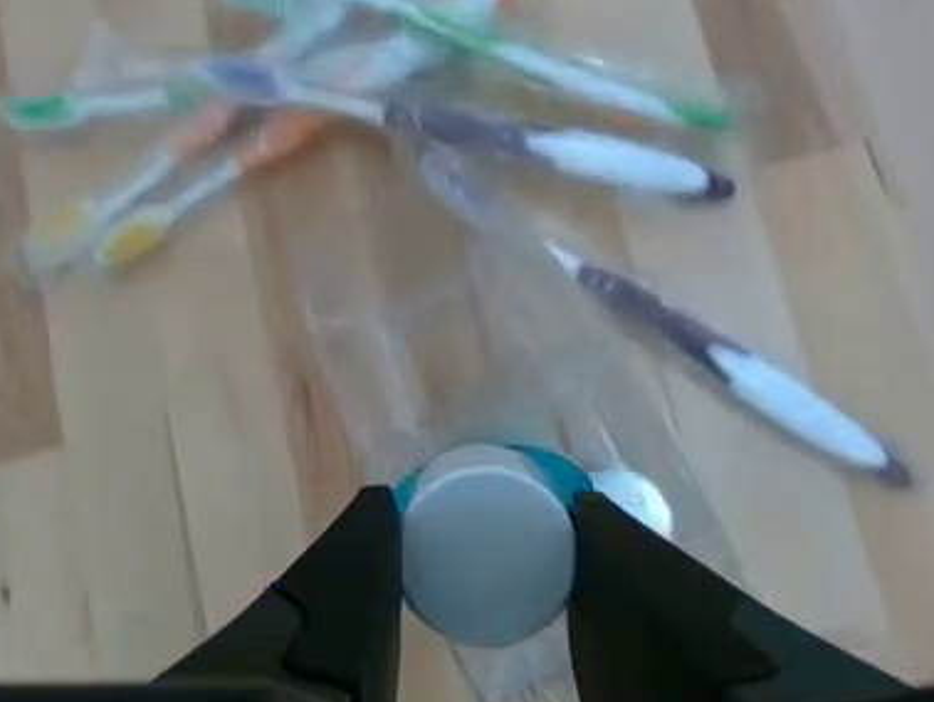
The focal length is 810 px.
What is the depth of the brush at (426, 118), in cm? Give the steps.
Real size ≈ 18.7 cm
Opposite edges: (203, 67), (736, 189)
Size in pixels = √((736 − 203)² + (189 − 67)²) = 547 px
Depth = focal length × real size / size in pixels = 810 × 18.7 / 547 = 27.7 cm
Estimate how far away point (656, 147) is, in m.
0.271
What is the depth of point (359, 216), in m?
0.293
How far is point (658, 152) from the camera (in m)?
0.268
